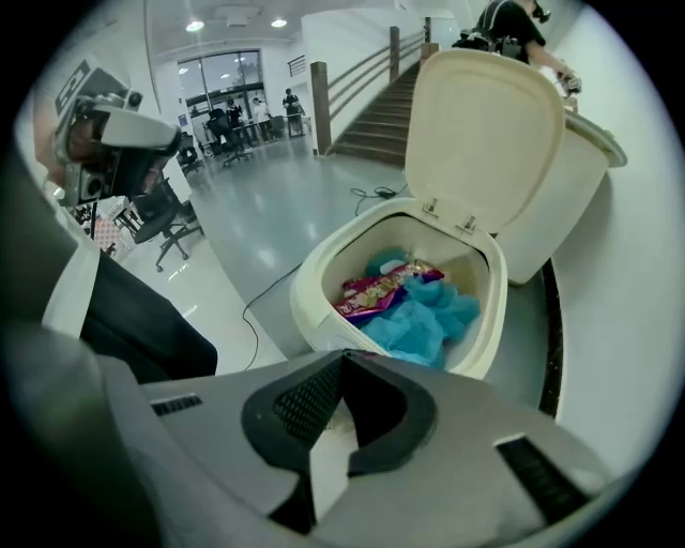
point (345, 328) camera distance: 122 mm.
distance camera to the red snack wrapper at (375, 291): 267 mm.
nearer to lens (point (374, 217) / point (238, 167)): Point (374, 217).
farther target (point (334, 283), point (209, 280)): Point (209, 280).
estimated depth of point (408, 234): 300 mm.
distance from camera to point (236, 167): 2401 mm.
distance point (238, 167) to the red snack wrapper at (375, 291): 3437 mm.
